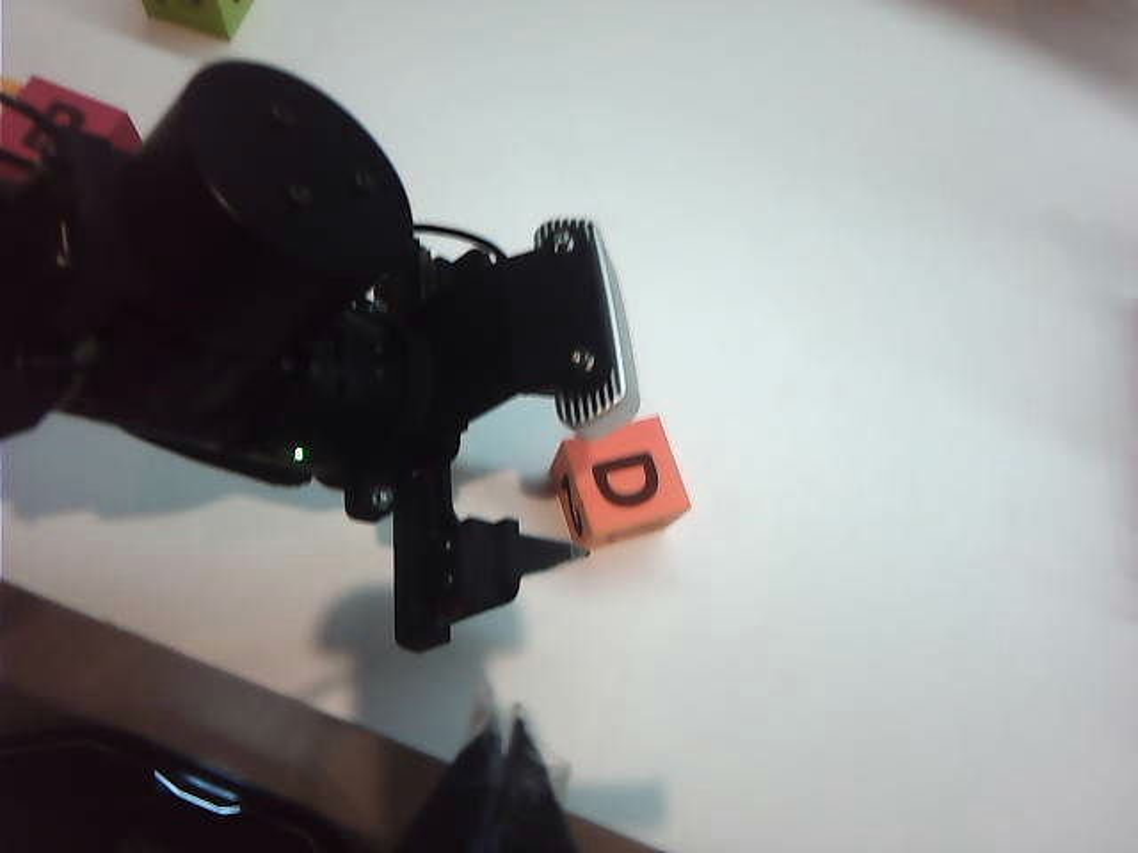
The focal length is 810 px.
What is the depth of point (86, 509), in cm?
39.1
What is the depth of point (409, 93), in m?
0.500
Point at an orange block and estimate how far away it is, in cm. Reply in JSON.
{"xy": [617, 480], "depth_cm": 38.8}
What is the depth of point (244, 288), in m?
0.182
